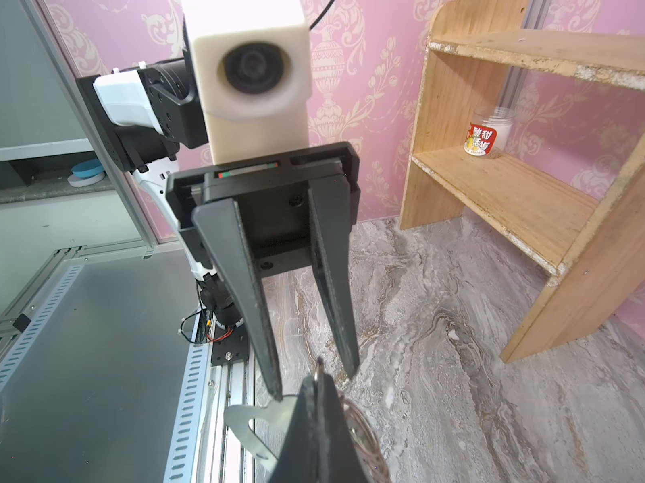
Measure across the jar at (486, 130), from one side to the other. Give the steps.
Physical size ≈ 8.1 cm
Edges: (470, 126), (508, 136)
Size in pixels = sqrt((508 - 470)^2 + (136 - 126)^2) = 39 px
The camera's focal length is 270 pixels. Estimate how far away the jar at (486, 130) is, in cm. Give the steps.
Distance = focal length * physical size / size in pixels = 270 * 8.1 / 39 = 56.1 cm
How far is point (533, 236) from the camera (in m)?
0.411
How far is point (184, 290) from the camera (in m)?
0.661
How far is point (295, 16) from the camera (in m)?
0.080
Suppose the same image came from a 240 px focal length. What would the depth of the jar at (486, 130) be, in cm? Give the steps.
Distance = focal length * physical size / size in pixels = 240 * 8.1 / 39 = 49.8 cm
